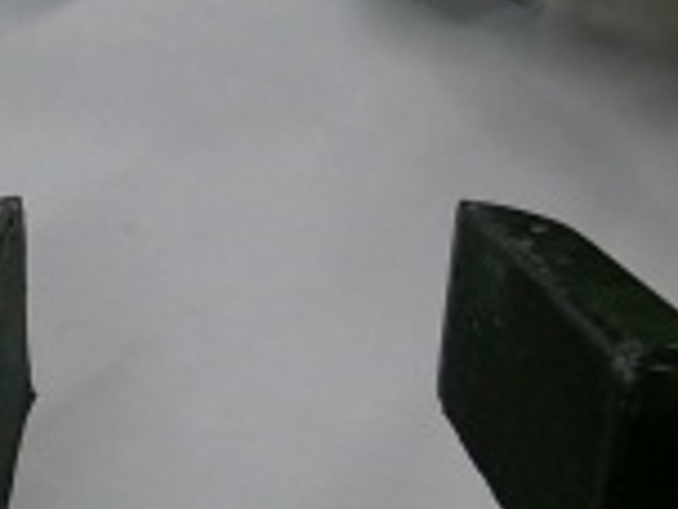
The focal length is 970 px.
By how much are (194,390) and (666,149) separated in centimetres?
14.6

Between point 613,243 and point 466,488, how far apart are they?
77mm

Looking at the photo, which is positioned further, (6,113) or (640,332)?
(6,113)

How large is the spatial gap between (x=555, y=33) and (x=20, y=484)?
17.9 cm

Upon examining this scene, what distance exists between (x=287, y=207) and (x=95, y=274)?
0.04 meters

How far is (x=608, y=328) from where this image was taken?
8.3 cm

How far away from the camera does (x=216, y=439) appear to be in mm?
157

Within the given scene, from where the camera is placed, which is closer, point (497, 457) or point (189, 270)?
point (497, 457)

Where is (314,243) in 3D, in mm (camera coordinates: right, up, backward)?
(-5, 2, -187)

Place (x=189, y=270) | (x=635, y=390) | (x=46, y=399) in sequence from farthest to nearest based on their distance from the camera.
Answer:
(x=189, y=270) > (x=46, y=399) > (x=635, y=390)

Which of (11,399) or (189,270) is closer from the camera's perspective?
(11,399)

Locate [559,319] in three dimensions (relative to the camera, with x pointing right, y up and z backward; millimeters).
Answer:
(18, -6, -88)

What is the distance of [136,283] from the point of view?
0.16 metres

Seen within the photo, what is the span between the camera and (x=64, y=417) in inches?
5.73

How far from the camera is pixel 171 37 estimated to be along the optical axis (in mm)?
195

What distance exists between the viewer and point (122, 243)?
16.6 centimetres

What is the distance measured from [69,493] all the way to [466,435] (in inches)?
2.60

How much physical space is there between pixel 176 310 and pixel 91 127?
3.9 cm

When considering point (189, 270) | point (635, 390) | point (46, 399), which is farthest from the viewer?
point (189, 270)

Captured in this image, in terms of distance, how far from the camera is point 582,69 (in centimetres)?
25.4

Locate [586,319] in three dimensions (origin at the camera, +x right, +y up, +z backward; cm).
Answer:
(2.0, -0.5, -8.5)

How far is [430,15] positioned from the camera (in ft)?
0.78

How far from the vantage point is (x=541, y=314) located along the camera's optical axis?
9.0cm
